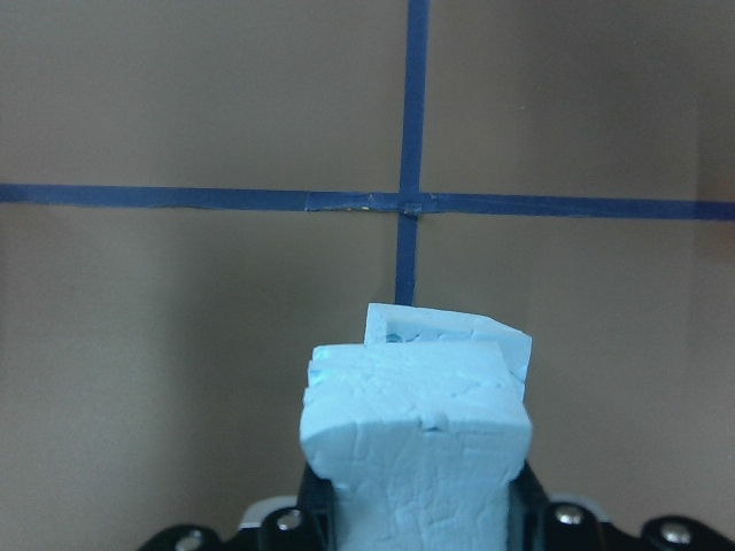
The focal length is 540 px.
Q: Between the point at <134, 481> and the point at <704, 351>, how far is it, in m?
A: 0.308 metres
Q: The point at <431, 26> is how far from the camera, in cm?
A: 25.6 centimetres
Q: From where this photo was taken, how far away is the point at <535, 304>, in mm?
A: 278 millimetres
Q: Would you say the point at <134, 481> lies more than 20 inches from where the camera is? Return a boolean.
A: false
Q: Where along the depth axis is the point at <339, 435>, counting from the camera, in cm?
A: 12.7 centimetres
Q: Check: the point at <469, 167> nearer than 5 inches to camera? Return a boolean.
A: false
